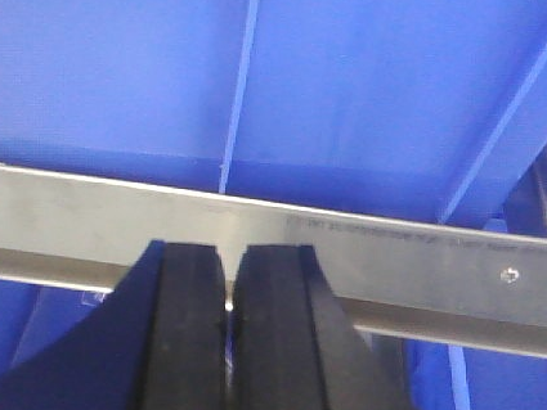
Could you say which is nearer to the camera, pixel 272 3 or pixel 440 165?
pixel 272 3

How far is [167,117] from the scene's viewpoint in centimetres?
24.5

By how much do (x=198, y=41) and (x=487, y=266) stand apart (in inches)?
6.38

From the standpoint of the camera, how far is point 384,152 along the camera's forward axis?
0.257 meters

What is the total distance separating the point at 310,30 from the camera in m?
0.211

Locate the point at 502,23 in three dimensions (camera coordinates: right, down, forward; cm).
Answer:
(7.3, -5.9, 20.8)

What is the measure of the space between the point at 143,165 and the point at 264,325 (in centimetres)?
18.5

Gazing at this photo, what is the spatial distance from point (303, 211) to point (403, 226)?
42 millimetres

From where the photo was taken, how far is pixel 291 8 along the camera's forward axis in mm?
203

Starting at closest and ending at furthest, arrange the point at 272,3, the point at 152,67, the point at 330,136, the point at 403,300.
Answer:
the point at 272,3 < the point at 152,67 < the point at 330,136 < the point at 403,300

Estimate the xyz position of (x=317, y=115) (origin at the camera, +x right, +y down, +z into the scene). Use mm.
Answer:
(17, -34, 243)

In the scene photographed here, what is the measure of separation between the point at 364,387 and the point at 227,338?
0.074 ft

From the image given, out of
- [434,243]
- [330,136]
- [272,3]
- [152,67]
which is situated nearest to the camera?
[272,3]

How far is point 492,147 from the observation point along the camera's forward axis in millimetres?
250

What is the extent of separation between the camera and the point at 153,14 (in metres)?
0.207

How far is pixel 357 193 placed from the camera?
0.277 metres

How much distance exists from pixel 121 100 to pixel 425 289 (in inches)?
6.56

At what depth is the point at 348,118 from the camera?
0.801 ft

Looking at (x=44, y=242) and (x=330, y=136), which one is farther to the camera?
(x=44, y=242)

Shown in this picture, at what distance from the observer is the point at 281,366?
0.280 feet

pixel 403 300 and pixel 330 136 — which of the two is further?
pixel 403 300

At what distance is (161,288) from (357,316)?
0.812 ft

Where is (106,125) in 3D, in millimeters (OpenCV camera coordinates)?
(-67, -32, 249)
